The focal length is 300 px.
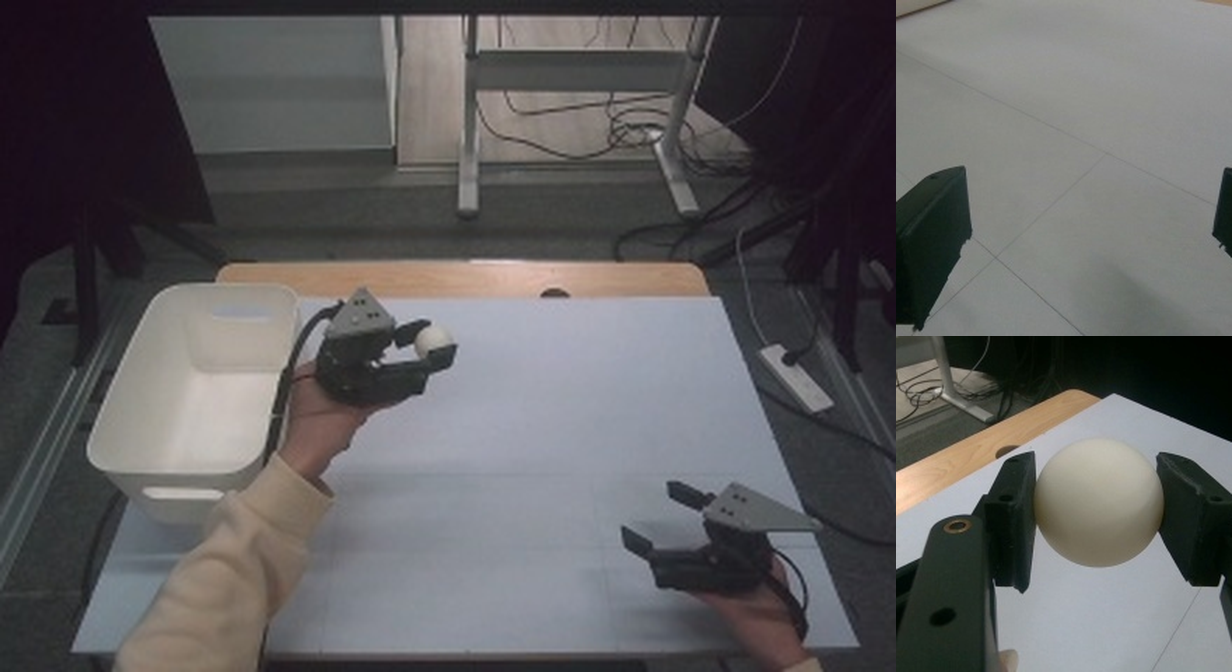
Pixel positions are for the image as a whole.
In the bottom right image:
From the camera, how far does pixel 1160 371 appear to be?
1210 millimetres

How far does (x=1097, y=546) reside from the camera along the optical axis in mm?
97

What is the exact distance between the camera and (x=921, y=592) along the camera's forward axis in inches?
2.26

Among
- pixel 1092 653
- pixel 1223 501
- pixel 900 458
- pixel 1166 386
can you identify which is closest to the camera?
pixel 1223 501

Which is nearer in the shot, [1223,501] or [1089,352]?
[1223,501]

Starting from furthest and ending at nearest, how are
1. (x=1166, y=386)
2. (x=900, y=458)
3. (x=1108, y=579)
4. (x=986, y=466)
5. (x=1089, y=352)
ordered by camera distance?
1. (x=900, y=458)
2. (x=1089, y=352)
3. (x=1166, y=386)
4. (x=986, y=466)
5. (x=1108, y=579)

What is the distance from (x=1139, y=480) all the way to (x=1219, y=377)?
114.8 cm

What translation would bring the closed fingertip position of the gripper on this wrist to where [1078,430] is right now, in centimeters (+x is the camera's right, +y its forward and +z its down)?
(1.5, 37.9, -11.3)

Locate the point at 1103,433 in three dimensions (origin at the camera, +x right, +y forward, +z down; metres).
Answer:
(0.064, 0.484, -0.113)

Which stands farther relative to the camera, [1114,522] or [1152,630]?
[1152,630]

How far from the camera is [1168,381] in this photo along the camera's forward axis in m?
1.198

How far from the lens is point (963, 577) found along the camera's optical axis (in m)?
0.061

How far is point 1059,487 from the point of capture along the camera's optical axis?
10.0cm

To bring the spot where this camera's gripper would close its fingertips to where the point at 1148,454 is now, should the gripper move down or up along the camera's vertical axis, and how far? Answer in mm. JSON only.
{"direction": "up", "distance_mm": 69}

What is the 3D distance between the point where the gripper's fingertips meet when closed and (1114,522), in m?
0.018

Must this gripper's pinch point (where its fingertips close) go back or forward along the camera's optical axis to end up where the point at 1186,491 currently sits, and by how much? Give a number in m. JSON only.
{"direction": "back", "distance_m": 0.019}

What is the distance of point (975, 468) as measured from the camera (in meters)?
0.447

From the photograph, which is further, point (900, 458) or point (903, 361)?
point (903, 361)

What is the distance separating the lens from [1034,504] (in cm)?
10.6

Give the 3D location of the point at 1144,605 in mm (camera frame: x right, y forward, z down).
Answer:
(75, 278, 94)

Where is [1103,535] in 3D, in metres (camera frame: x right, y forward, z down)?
(0.013, 0.096, 0.010)

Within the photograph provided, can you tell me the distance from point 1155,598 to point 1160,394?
3.801 ft

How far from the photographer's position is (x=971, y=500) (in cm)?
36.6

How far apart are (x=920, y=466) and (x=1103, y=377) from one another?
1.199 metres

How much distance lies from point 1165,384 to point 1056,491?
4.199ft

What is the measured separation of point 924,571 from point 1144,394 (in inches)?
54.97

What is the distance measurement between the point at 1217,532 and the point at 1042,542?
0.255 m
